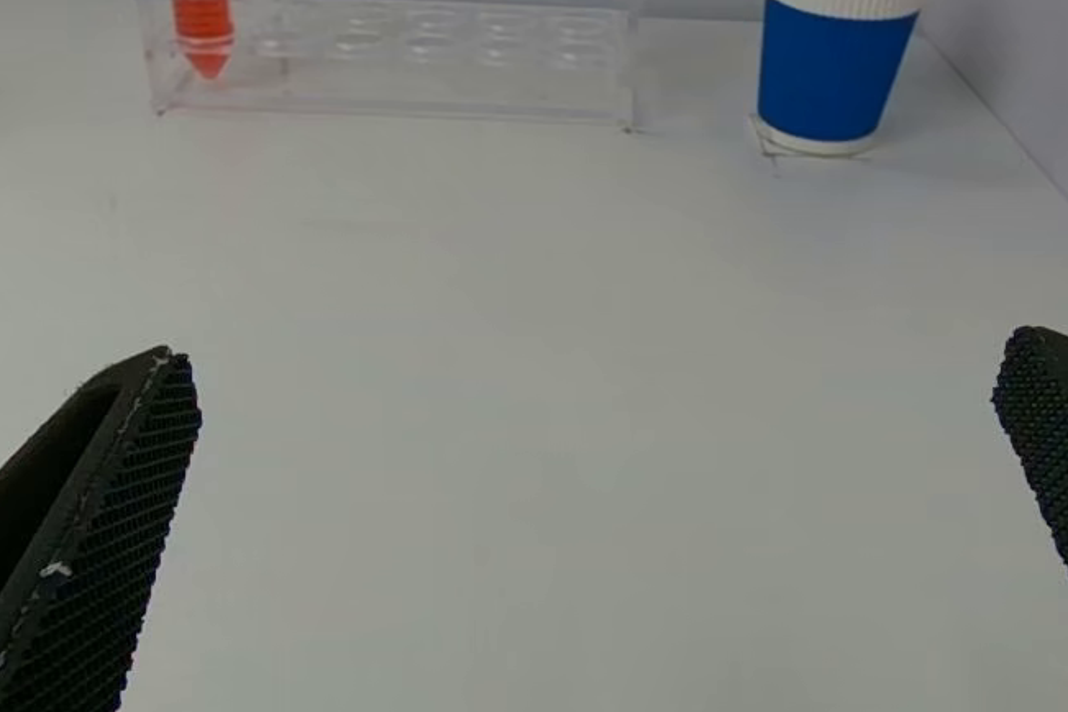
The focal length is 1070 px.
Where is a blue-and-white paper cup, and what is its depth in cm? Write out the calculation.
Location: (839, 5)
Endpoints: (763, 33), (906, 42)
Size in the image = sqrt((906 - 763)^2 + (42 - 33)^2) = 143 px
Real size ≈ 6.2 cm
Depth = focal length * real size / size in the image = 1070 * 6.2 / 143 = 46.4 cm
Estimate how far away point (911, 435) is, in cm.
34.5
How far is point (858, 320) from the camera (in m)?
0.398
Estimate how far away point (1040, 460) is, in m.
0.117
